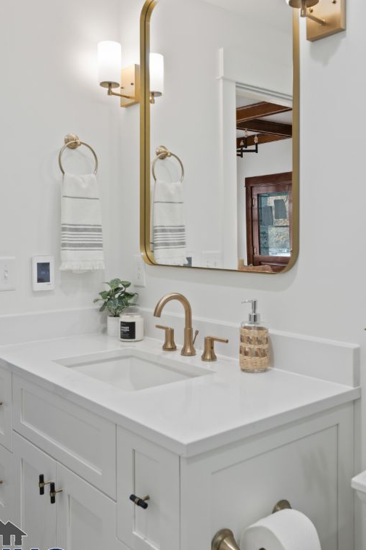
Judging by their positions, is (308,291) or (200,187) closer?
(308,291)

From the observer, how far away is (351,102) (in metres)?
1.32

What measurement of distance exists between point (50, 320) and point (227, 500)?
3.67 ft

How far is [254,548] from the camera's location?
108cm

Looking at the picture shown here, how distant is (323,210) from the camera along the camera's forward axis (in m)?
1.41

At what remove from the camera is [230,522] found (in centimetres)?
111

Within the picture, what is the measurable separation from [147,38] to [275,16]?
0.67 meters

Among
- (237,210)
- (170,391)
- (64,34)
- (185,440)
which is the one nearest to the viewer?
(185,440)

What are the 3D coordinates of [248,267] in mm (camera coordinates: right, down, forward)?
(202, -24, 1616)

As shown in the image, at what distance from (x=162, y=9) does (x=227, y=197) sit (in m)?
0.81

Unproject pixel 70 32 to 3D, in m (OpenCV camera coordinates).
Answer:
(-0.44, -0.94, 2.01)

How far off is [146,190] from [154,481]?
3.92 ft

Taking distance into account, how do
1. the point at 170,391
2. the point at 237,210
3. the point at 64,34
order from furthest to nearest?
the point at 64,34, the point at 237,210, the point at 170,391

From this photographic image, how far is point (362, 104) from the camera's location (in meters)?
1.30

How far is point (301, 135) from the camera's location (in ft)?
4.77

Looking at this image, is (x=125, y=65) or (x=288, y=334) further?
(x=125, y=65)

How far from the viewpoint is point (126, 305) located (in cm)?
206

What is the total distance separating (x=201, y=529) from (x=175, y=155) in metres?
1.26

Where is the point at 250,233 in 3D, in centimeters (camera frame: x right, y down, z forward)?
(21, -13, 159)

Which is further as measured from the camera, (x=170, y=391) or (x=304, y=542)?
(x=170, y=391)

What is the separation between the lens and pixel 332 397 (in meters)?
1.29

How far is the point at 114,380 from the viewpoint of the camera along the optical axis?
1.81m

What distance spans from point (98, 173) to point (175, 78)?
0.50 meters
